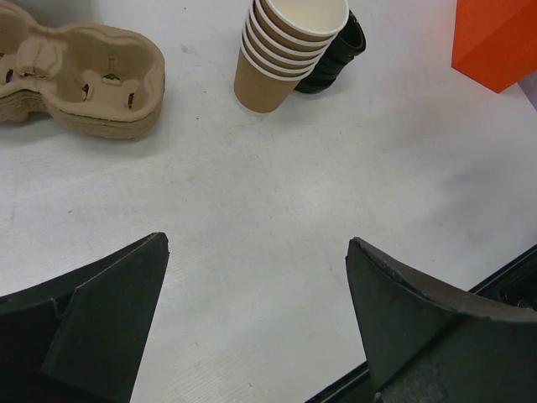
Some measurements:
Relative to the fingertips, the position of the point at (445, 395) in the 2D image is lower.
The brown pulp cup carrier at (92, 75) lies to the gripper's left.
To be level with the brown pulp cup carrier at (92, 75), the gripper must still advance 23.8 cm.
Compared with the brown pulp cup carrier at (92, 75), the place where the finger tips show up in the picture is lower.
